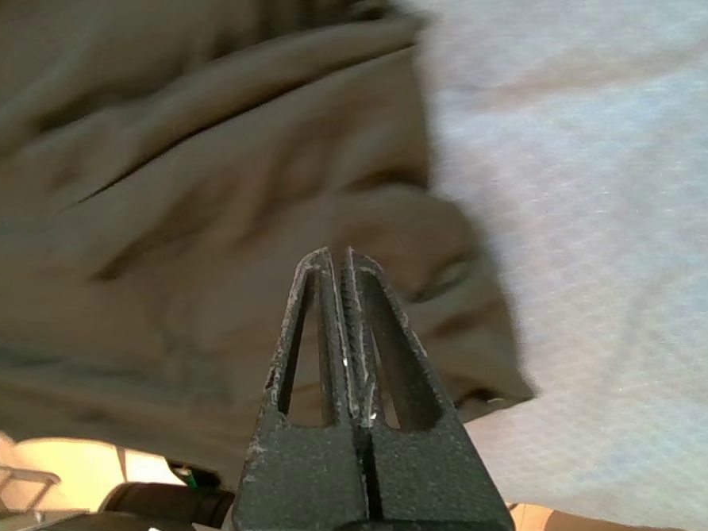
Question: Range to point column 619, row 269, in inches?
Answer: The camera is 8.3 inches from point column 619, row 269.

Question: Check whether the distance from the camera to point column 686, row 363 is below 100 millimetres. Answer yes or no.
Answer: No.

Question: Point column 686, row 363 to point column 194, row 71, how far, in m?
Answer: ~0.230 metres

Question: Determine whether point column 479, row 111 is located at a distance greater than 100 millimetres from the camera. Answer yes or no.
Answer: Yes.

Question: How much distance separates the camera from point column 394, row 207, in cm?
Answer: Roughly 17.9 centimetres from the viewpoint.

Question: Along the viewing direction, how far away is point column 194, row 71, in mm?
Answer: About 178 millimetres from the camera.

